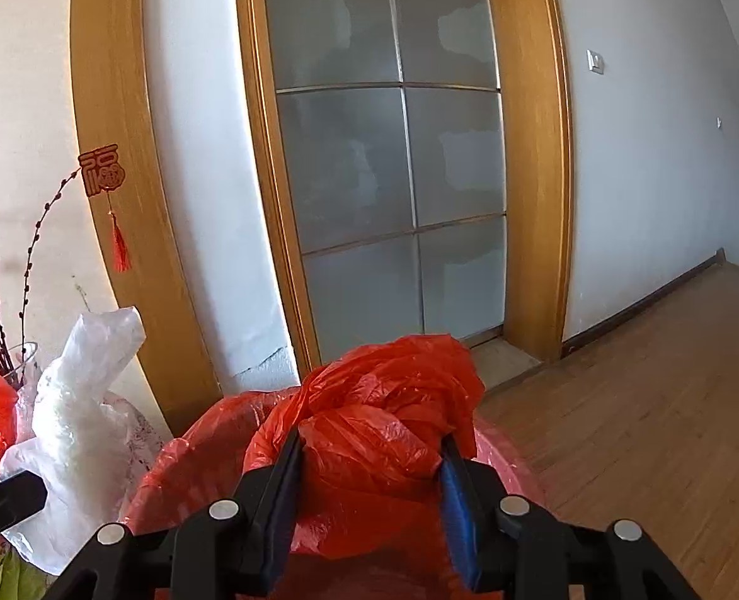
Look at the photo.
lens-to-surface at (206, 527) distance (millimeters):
65
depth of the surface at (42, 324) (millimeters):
628
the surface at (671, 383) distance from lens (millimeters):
1233
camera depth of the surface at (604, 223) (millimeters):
1361
